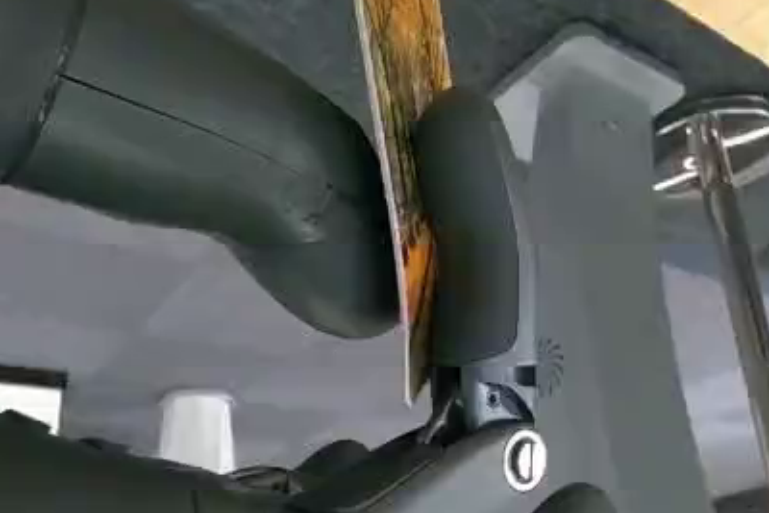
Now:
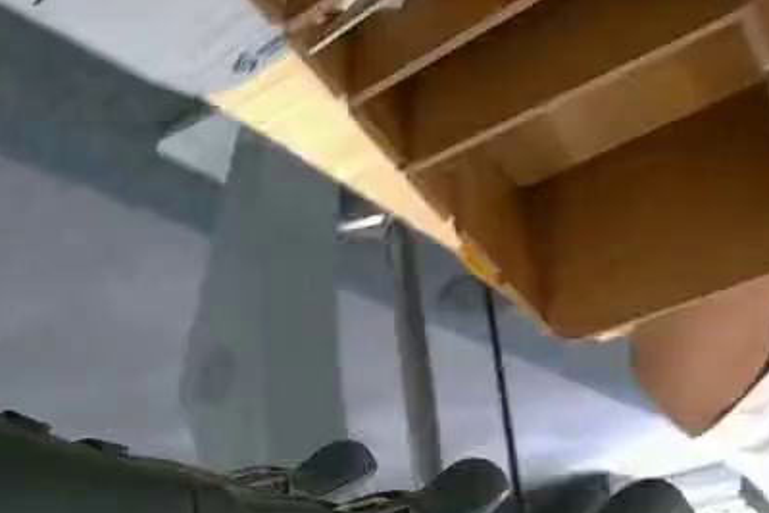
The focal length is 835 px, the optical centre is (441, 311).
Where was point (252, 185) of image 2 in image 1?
[561, 143]
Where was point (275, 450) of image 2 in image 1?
[616, 440]
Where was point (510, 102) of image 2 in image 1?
out of view
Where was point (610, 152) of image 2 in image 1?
out of view
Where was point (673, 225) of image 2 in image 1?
out of view
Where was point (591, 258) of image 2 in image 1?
out of view
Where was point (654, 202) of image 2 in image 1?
out of view
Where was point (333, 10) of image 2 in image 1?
out of view
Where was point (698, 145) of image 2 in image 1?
out of view
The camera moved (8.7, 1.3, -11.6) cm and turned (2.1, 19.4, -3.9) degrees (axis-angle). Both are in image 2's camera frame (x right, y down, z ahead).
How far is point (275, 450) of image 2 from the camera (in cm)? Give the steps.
Match in image 1: (616, 440)
Lens distortion: small
With the camera's turn undone = (616, 440) rotated by (-2.1, -19.4, 3.9) degrees = (320, 472)
Shift in x = 320 - 275 = 45 px
Pixels from centre = 320 - 441 = -121 px
Depth = (focal length · move right - pixels from centre · move ahead) / shift = (835 · 8.7 - (-121) · (-11.6)) / 45 = (7264.5 - 1403.6) / 45 = 5860.9 / 45 = 130.2 cm
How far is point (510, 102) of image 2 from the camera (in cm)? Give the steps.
Match in image 1: out of view, so can't triangulate
Depth by eye ≈ 22.2 cm
